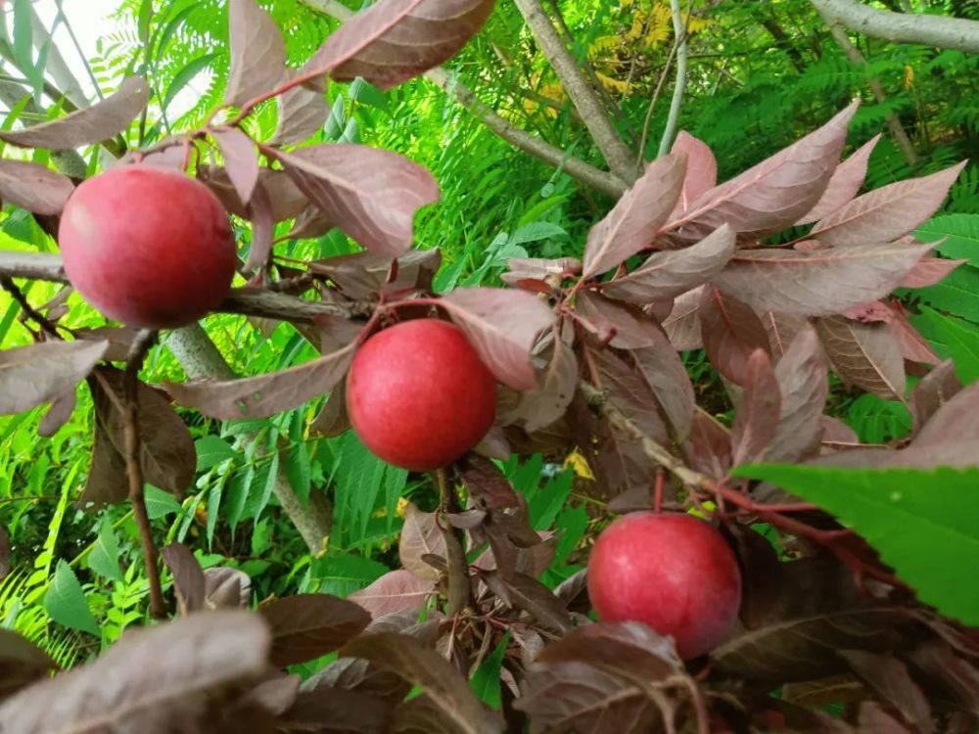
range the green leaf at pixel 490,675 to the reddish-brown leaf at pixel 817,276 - 6.5 inches
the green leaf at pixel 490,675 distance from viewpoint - 11.7 inches
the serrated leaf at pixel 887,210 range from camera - 11.0 inches
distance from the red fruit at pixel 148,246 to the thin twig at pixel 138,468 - 2.4 inches
